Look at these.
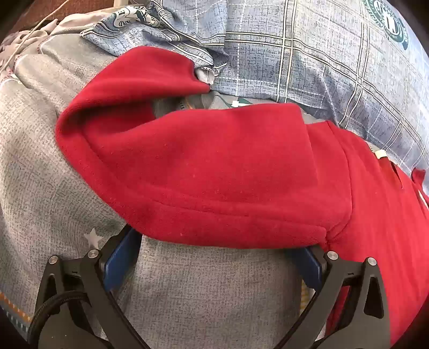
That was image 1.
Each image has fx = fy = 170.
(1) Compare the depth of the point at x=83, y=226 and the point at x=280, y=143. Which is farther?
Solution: the point at x=280, y=143
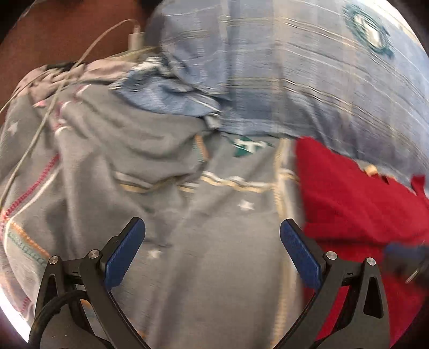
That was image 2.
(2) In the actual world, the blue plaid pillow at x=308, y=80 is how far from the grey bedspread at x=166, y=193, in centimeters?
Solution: ~31.5 centimeters
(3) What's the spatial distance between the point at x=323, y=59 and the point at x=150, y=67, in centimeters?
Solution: ~32.5 centimeters
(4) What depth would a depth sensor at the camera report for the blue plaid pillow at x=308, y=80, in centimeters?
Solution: ~23.7 centimeters
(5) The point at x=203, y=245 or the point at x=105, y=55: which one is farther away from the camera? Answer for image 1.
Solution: the point at x=105, y=55
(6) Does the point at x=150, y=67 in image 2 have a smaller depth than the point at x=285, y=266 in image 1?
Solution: no
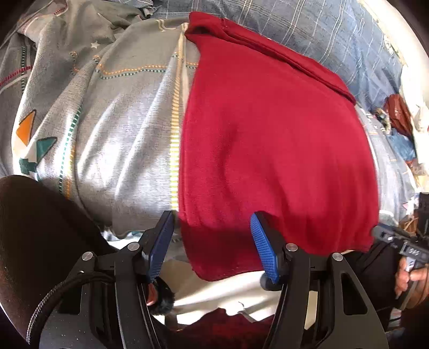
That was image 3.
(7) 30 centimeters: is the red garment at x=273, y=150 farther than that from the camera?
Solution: no
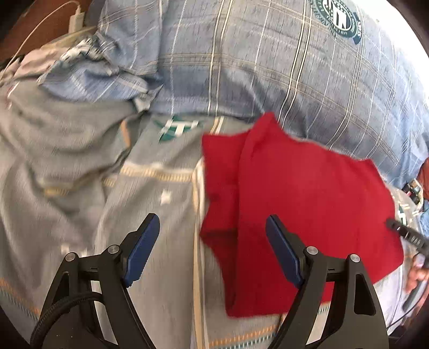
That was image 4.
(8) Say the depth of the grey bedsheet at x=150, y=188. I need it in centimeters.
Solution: ~16.9 centimeters
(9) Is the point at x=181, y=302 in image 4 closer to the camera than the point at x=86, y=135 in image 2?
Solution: yes
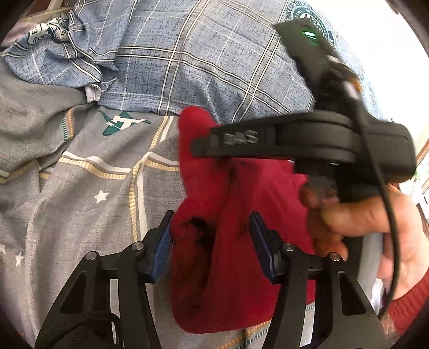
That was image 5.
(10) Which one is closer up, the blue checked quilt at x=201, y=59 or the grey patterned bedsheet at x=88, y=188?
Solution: the grey patterned bedsheet
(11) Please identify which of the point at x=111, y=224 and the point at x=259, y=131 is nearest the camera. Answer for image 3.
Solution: the point at x=111, y=224
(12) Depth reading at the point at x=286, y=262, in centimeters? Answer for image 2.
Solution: ~12.9 centimeters
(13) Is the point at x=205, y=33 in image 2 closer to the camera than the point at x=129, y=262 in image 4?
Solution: no
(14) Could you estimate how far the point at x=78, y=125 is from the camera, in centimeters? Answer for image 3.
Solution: ~9.9 centimeters
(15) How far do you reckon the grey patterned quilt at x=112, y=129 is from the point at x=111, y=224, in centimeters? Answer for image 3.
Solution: ~7.7 centimeters
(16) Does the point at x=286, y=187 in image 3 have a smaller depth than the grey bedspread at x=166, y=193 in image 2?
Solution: yes
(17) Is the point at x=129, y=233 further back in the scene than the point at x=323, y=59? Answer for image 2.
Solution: no
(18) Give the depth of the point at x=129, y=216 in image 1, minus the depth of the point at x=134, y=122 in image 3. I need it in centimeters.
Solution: -4.1 centimeters
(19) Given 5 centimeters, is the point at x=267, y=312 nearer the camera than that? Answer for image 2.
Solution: no
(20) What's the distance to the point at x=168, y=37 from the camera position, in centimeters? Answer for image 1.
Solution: ~17.2 centimeters
